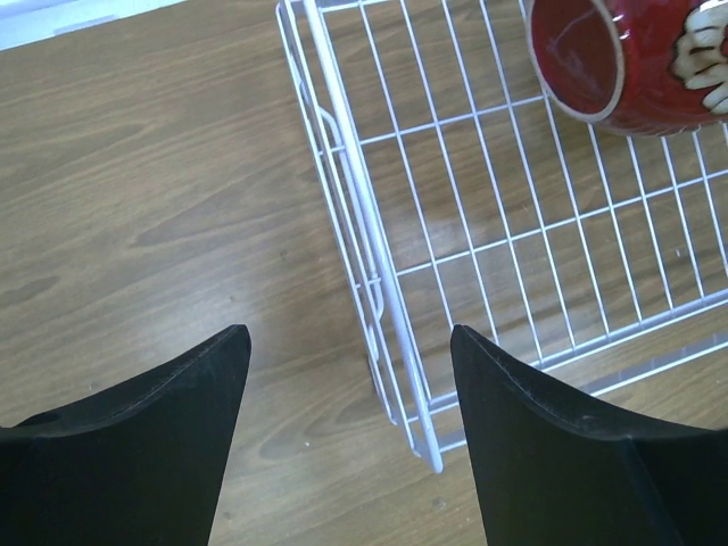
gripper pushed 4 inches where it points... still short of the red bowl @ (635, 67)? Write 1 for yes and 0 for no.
0
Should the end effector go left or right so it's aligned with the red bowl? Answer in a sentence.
In the photo, the red bowl is found to the right of the gripper.
